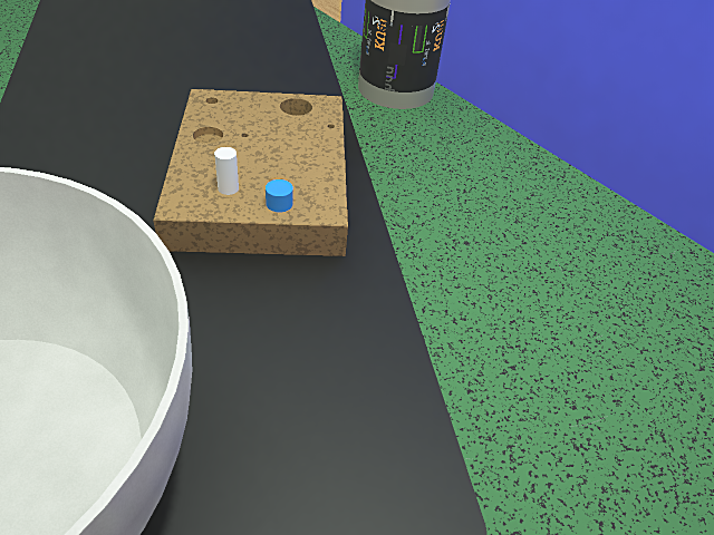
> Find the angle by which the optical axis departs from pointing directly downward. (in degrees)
45 degrees
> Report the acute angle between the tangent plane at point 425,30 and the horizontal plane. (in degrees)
90 degrees
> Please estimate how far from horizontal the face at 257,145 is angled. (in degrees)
0 degrees
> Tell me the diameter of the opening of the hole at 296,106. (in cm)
2.3 cm
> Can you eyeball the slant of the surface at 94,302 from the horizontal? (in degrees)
65 degrees
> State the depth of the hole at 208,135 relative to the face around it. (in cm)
0.6 cm
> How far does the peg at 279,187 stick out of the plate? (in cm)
1.2 cm
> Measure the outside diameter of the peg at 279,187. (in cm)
1.6 cm
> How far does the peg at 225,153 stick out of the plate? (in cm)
2.6 cm
